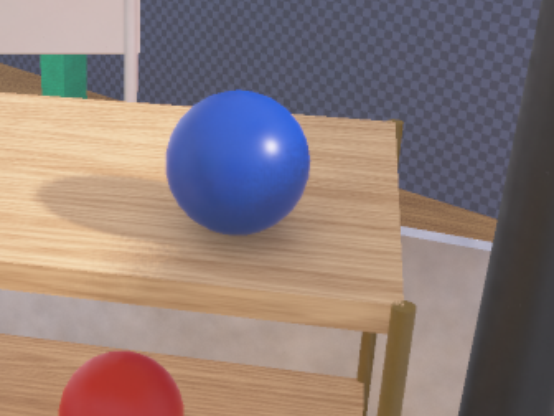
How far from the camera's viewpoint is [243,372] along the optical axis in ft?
2.015

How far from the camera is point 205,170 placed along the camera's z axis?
0.375 meters

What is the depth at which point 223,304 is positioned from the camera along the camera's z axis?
371mm

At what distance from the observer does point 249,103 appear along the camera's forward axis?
383 mm

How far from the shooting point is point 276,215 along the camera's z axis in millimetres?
389

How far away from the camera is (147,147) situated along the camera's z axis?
0.493 m
